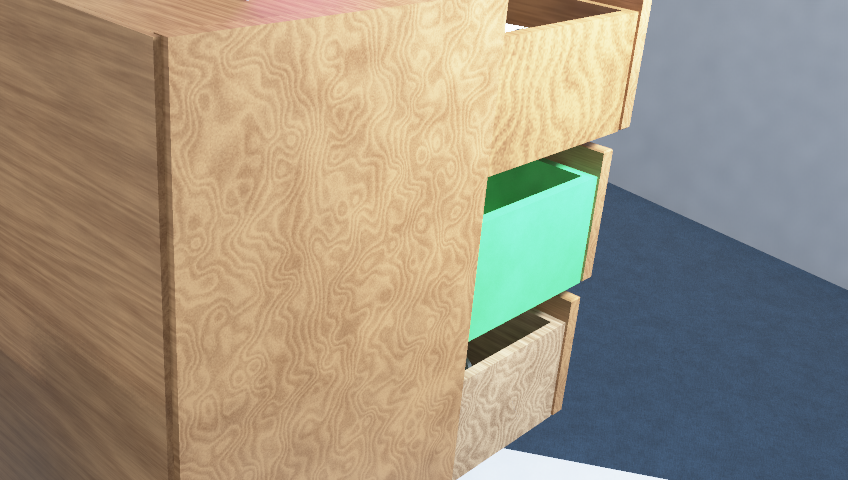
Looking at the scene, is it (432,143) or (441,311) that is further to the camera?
(441,311)

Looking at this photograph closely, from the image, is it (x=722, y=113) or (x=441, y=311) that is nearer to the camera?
(x=441, y=311)

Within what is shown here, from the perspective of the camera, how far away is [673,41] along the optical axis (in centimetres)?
353.2

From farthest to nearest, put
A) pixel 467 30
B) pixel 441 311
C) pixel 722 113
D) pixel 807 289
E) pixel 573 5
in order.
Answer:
pixel 722 113, pixel 807 289, pixel 573 5, pixel 441 311, pixel 467 30

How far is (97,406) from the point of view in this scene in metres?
0.482

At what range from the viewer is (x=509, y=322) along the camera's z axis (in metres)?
0.761

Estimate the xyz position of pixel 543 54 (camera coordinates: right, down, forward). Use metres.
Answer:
(0.072, -0.112, 0.588)

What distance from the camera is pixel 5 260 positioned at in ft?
1.673

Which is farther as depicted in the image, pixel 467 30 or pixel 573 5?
pixel 573 5

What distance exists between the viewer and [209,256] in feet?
1.372

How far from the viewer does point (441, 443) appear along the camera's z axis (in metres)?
0.622

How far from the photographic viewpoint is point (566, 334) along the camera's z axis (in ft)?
2.417

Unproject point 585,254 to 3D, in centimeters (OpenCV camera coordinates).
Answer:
(12.0, 1.1, 71.8)

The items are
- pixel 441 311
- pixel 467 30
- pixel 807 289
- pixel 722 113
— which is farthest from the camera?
pixel 722 113

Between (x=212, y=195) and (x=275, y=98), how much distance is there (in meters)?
0.050

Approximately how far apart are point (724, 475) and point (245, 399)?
6.496 ft

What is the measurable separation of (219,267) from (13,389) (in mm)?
203

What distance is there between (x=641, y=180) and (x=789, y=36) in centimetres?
82.6

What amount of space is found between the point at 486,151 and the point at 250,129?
176mm

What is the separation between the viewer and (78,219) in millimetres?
443

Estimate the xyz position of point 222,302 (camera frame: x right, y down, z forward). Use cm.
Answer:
(-9.0, 2.8, 43.3)

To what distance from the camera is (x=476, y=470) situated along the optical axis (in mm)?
1083

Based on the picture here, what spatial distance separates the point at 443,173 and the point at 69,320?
0.206m
